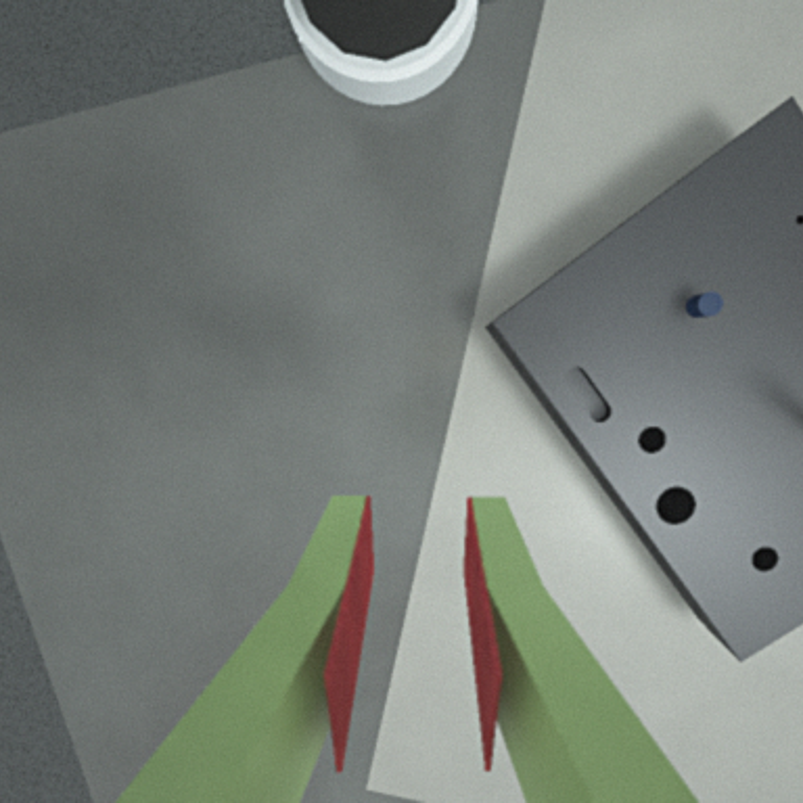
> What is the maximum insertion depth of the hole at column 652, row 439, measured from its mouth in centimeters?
1.7
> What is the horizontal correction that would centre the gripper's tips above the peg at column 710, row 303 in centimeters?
13.4
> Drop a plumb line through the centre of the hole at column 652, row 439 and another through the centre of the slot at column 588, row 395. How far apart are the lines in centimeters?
3.6
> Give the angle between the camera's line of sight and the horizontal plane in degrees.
81
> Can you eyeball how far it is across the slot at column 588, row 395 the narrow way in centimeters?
1.0
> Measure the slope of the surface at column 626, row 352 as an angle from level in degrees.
0
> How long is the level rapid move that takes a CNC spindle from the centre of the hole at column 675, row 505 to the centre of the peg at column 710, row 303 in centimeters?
9.1
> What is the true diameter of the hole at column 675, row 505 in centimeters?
1.9
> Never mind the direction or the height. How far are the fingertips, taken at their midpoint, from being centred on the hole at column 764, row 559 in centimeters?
16.6
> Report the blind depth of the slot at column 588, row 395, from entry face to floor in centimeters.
0.6
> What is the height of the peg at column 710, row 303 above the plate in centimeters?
0.9
